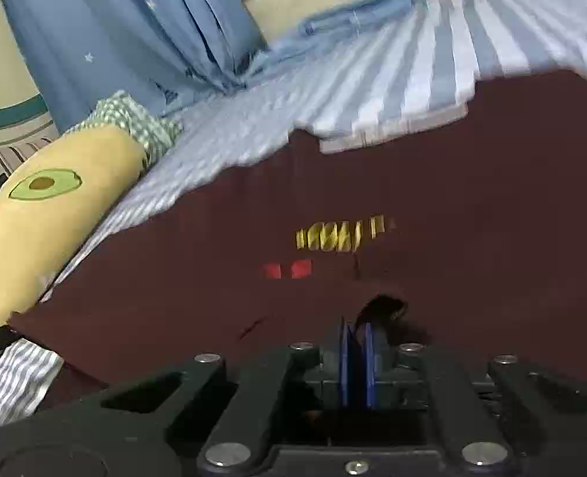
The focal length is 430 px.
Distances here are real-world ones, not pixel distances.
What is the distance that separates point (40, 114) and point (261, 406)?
6.111ft

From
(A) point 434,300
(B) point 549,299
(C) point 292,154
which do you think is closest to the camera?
(B) point 549,299

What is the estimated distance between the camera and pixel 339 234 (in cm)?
31.7

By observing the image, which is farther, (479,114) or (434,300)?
(479,114)

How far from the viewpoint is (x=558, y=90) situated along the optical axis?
0.313m

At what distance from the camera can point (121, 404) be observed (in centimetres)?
7.5

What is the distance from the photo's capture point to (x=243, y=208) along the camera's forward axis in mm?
431

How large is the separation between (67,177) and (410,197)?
69.0 centimetres

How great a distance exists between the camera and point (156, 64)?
1376 millimetres

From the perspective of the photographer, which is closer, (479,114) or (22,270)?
(479,114)

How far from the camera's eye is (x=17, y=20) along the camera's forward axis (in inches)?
53.69

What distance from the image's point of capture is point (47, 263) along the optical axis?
65.0 centimetres

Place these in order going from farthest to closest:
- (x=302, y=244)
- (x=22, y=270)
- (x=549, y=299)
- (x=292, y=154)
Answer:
(x=22, y=270)
(x=292, y=154)
(x=302, y=244)
(x=549, y=299)

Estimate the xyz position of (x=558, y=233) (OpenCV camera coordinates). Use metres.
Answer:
(0.141, -0.002, 0.203)

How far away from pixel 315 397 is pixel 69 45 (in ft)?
5.794

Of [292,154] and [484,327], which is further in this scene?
[292,154]

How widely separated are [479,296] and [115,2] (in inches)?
57.84

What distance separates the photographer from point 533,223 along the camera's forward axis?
222 millimetres

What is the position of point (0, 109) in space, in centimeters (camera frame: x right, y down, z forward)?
(-115.3, -47.1, 135.2)

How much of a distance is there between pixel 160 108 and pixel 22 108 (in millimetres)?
609

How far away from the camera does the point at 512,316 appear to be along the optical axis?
0.178 metres

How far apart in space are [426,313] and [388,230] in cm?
9.4

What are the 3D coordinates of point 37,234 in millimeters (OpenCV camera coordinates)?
(-442, -2, 655)
